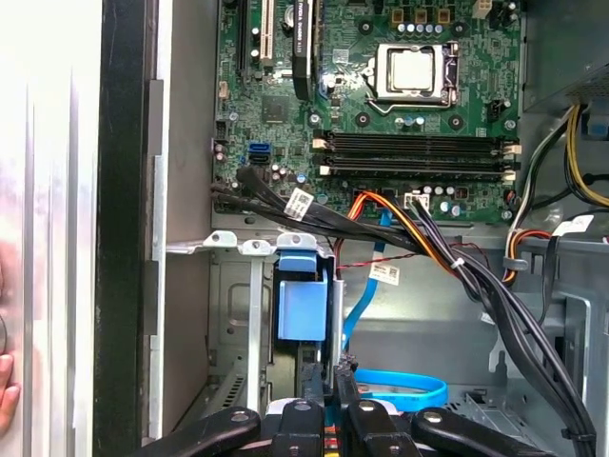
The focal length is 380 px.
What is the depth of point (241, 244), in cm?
17.0
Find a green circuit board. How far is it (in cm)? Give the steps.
Pixel: (259, 109)
Opposite edges: (217, 103), (516, 112)
Apparent size = √((516 − 217)² + (112 − 103)²) = 299 px
True size ≈ 24.3 cm
Distance from the camera = focal length × true size / apparent size = 380 × 24.3 / 299 = 30.9 cm
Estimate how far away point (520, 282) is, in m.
0.279
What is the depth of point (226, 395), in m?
0.274
